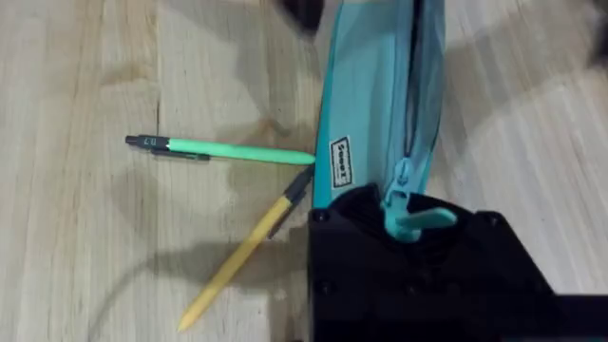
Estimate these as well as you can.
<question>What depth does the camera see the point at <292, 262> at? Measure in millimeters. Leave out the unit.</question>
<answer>251</answer>
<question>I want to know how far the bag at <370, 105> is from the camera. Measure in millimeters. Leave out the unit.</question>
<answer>201</answer>
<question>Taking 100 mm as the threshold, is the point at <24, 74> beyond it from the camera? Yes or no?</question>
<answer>Yes</answer>
